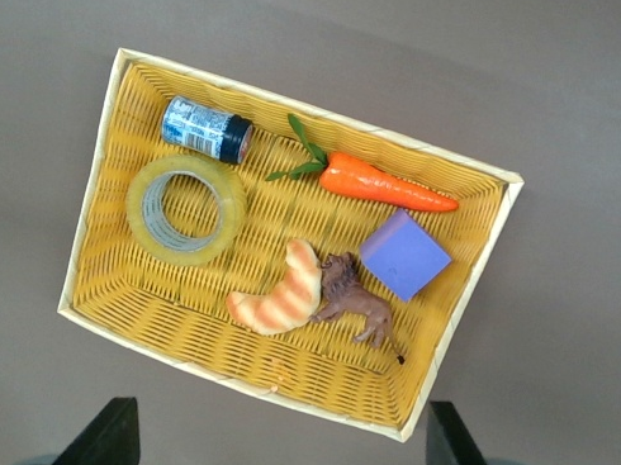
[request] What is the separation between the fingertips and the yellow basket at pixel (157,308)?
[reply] around 41.9 centimetres
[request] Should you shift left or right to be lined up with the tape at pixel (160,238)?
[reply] left
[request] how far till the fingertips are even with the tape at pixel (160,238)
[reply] around 33.9 centimetres
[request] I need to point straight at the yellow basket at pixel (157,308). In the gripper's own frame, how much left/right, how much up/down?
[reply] 16.7 centimetres left, then 6.8 centimetres down
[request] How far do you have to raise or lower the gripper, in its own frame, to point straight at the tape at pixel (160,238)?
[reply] 1.6 centimetres up
